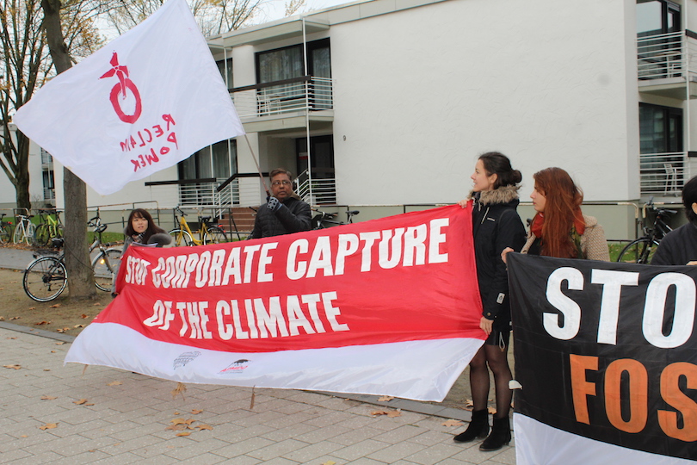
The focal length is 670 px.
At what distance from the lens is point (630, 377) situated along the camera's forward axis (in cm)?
337

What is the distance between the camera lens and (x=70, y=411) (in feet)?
18.9

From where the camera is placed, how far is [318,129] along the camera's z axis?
24.1m

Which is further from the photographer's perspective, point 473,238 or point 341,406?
point 341,406

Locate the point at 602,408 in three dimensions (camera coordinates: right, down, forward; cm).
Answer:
(131, 91, 347)

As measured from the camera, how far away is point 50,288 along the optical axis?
39.2 feet

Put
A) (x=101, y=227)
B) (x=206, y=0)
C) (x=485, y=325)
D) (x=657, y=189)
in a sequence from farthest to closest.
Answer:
(x=206, y=0)
(x=657, y=189)
(x=101, y=227)
(x=485, y=325)

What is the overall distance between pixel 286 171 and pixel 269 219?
1.55ft

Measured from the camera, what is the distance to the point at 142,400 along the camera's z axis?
19.7 ft

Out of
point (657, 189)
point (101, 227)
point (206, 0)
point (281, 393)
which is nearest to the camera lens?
point (281, 393)

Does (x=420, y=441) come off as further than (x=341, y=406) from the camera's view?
No

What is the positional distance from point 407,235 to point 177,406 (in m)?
2.56

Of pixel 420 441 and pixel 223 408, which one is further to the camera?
pixel 223 408

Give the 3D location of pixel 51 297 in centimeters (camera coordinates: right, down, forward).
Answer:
(-524, 115, 1189)

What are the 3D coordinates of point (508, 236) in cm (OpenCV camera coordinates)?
(103, 2, 435)

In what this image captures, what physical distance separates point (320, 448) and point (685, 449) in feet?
7.80

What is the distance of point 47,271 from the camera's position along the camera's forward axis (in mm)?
11984

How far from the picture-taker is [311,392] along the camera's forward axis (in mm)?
6062

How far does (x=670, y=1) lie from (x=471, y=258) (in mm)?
18104

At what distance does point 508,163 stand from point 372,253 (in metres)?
1.21

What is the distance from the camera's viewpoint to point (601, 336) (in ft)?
11.5

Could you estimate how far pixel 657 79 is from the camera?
57.7 feet

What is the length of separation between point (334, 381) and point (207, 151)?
23.6m
